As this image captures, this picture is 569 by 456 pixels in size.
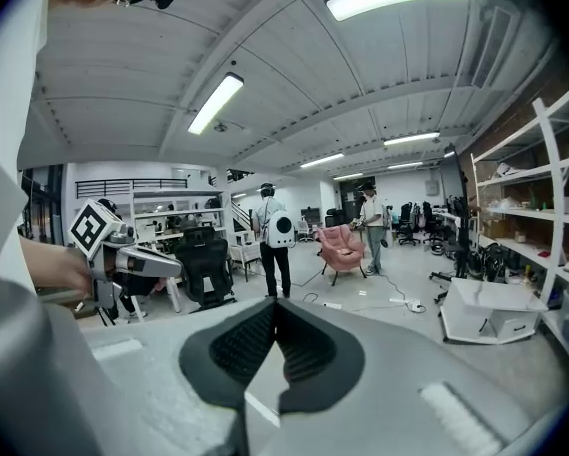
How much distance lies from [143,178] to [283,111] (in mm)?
7819

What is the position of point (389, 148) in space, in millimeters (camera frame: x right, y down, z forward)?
(3249, -2396, 3827)

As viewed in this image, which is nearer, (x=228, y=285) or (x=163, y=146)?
(x=228, y=285)

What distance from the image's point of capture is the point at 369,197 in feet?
7.937

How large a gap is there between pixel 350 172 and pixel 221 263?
5601 mm

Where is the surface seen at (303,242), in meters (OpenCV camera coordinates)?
(0.755, 0.575, 5.960)

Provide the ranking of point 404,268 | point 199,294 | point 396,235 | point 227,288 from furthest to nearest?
point 396,235
point 404,268
point 227,288
point 199,294

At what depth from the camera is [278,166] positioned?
5.041 m

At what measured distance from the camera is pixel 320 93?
1794 millimetres

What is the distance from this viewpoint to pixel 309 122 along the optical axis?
7.795ft

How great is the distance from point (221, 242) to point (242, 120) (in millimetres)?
2227

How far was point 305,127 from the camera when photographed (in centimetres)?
244.2

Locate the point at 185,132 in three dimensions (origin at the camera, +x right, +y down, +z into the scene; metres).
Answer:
(-1.812, -1.773, 2.174)

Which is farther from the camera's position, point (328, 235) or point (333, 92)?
point (328, 235)

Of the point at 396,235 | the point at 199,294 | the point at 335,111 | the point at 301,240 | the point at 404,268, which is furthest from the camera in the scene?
the point at 301,240

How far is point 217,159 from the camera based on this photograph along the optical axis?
3459 millimetres

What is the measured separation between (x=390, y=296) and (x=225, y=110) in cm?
361.5

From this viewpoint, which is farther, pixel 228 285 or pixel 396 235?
pixel 396 235

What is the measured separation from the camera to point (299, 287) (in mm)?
2341

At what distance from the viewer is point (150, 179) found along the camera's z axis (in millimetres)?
5882

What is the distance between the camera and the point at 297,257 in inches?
158.82

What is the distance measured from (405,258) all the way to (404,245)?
127.4 centimetres

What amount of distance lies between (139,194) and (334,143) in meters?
4.520
